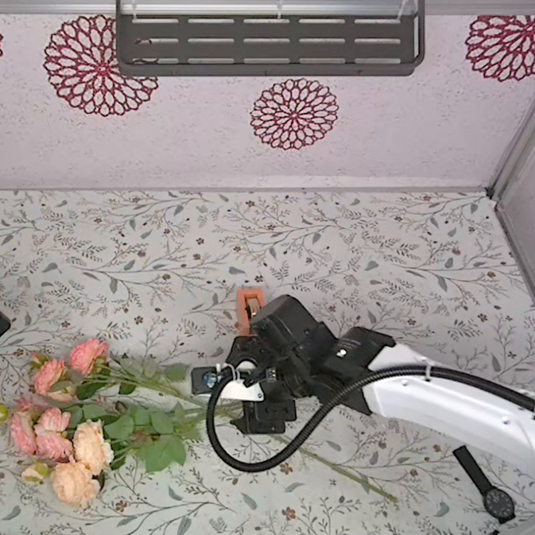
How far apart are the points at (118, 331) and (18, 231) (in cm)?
32.1
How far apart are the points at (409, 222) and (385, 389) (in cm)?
69.6
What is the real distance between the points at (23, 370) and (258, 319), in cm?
48.2
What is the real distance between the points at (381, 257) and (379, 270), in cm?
3.8
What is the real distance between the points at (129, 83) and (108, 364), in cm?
50.8
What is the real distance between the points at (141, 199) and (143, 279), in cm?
20.9
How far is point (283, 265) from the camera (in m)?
1.12
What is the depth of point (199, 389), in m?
0.72
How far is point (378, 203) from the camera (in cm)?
123.2
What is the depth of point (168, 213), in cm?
121.1
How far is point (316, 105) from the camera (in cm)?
113.2
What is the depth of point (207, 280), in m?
1.10
